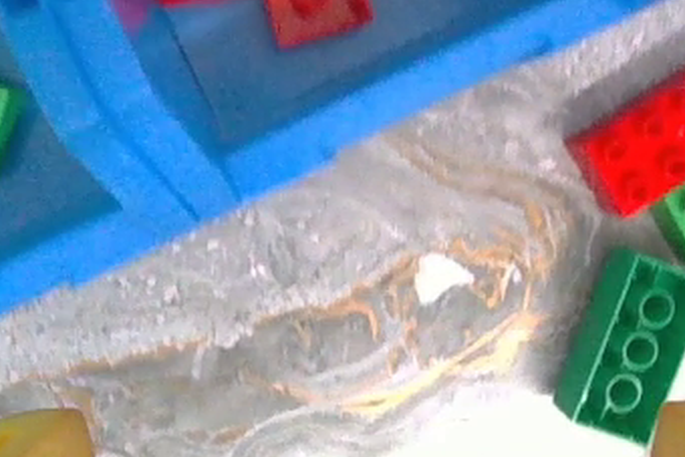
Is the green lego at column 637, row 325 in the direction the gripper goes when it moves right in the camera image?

Yes.

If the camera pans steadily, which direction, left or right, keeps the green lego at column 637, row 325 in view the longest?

Right.

